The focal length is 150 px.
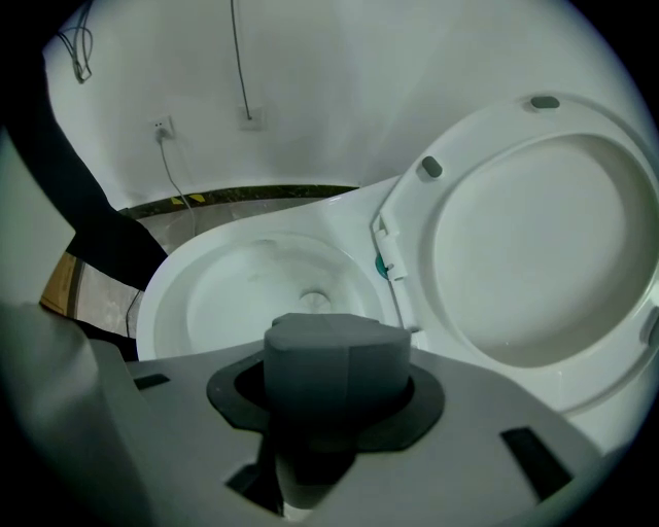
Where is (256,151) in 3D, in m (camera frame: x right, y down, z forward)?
(-0.284, -0.432, 0.498)

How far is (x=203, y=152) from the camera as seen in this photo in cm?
40.9

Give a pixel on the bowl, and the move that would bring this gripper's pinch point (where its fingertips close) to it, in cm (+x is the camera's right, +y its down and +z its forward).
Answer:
[205,300], offset (-22.1, 1.7, 12.9)

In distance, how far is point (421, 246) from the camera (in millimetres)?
203

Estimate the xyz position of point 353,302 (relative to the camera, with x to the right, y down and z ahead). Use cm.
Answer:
(4.9, 8.1, 30.7)

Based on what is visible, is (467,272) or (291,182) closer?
(467,272)

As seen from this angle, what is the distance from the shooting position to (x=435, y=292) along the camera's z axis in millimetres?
179

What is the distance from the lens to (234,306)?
11.08 inches

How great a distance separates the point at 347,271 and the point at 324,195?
672 mm

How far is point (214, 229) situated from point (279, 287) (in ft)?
0.589

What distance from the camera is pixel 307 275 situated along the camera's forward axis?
0.330 m

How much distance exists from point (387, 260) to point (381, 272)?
0.090 ft

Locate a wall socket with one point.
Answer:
(161, 130)

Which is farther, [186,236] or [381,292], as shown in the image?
[186,236]

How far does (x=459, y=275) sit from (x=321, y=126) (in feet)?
2.119

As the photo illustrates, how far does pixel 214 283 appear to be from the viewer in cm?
24.8

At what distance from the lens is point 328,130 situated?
1.630 feet

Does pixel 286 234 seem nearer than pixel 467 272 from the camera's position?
No

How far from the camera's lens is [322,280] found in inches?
13.00
